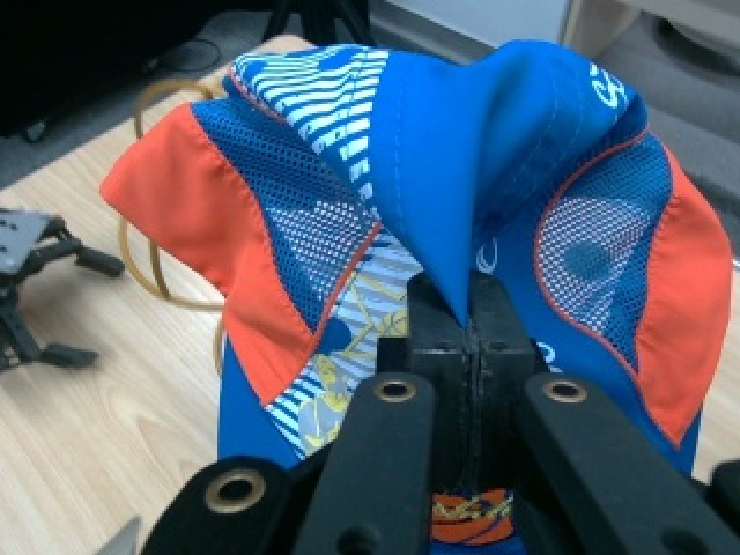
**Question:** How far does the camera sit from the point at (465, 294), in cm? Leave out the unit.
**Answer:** 9.0

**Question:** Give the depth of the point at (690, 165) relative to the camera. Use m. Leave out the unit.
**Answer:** 1.337

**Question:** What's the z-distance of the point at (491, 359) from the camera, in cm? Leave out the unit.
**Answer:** 7.7

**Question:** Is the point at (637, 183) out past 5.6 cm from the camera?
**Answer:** yes

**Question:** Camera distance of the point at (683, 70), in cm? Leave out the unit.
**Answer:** 158.5

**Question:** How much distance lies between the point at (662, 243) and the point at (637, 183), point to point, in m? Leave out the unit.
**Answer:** 0.016

